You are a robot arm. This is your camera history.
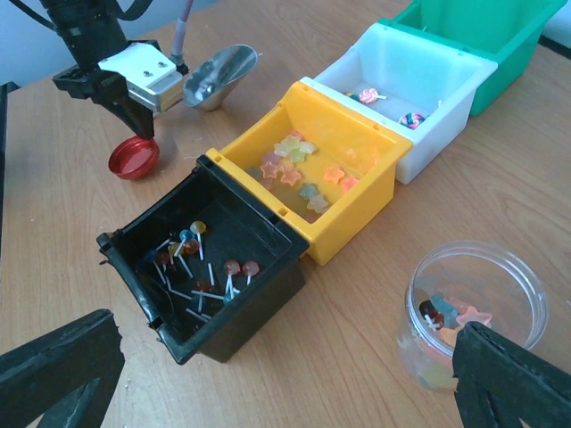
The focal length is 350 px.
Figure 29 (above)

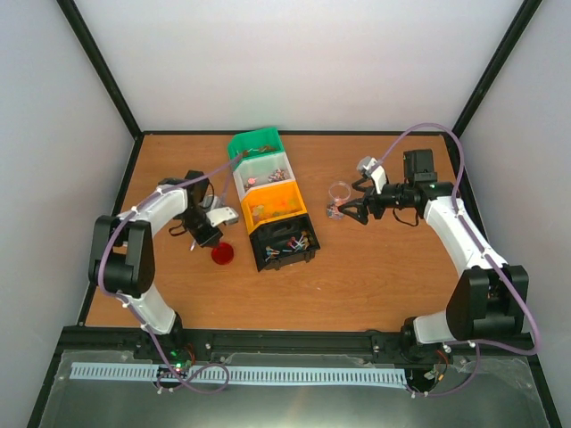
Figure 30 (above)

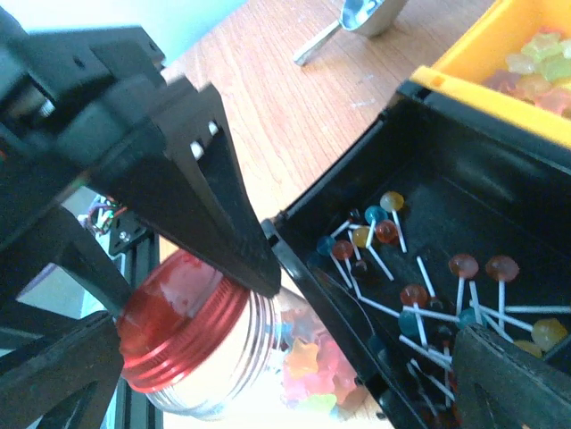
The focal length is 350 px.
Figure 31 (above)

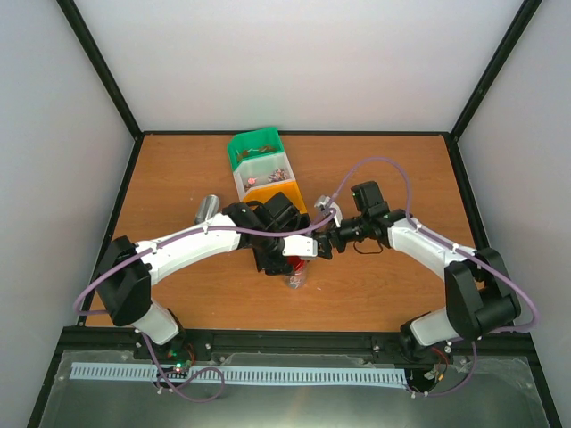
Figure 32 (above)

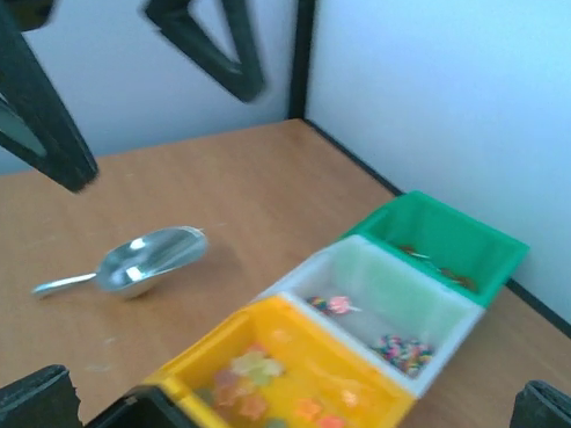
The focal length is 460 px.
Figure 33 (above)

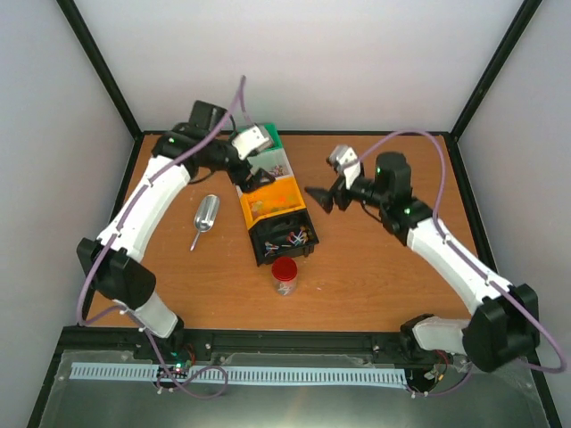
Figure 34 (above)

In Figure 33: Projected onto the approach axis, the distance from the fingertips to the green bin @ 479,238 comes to 37.7 cm.
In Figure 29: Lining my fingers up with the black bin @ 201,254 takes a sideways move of 9.1 cm to the left.
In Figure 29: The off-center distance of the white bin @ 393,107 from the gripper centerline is 11.9 cm to the right.
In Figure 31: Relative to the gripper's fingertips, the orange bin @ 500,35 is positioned 13.7 cm to the right, 7.8 cm up and 18.8 cm forward.
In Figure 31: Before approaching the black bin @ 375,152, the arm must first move 5.7 cm to the right and 0.6 cm up.
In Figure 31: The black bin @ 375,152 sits 24.0 cm from the camera.
